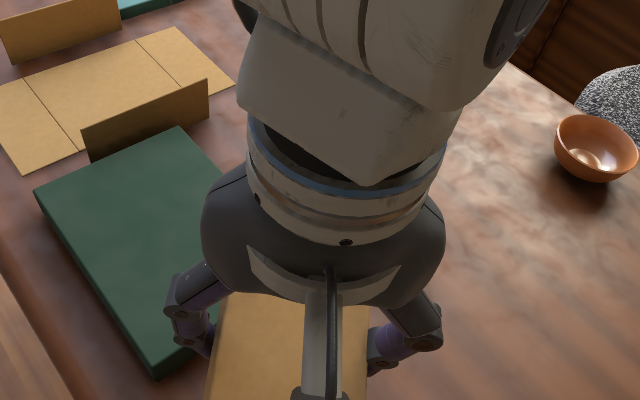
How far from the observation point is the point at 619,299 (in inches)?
17.51

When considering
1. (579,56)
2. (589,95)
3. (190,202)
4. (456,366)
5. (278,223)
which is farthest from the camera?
(579,56)

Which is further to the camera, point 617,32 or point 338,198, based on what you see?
point 617,32

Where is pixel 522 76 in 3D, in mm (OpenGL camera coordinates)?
(239, 146, -624)

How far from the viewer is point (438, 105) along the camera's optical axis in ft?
0.336

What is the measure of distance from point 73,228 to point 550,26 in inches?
52.07

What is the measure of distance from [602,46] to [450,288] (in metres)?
1.129

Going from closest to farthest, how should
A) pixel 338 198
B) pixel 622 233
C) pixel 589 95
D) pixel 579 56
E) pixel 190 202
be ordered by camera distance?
pixel 338 198 < pixel 190 202 < pixel 622 233 < pixel 589 95 < pixel 579 56

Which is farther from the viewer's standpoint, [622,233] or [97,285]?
[622,233]

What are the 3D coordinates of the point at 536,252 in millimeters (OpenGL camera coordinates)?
(190, -46, -465)

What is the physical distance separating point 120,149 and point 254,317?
0.866ft

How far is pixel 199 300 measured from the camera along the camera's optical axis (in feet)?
0.770

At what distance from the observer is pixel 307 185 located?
13.9 cm

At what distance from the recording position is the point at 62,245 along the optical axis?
1.357ft

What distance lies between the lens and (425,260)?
0.615 ft

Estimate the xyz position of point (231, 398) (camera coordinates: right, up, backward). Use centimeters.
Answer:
(-4.2, -9.3, -24.9)

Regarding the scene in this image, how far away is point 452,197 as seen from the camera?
493 mm

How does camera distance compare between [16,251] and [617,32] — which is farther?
[617,32]

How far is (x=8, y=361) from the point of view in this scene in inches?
41.31

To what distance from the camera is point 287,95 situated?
13.2cm

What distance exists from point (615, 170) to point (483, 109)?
0.144 meters

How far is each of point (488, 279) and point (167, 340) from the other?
0.260 m

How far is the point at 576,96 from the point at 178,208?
1.295m
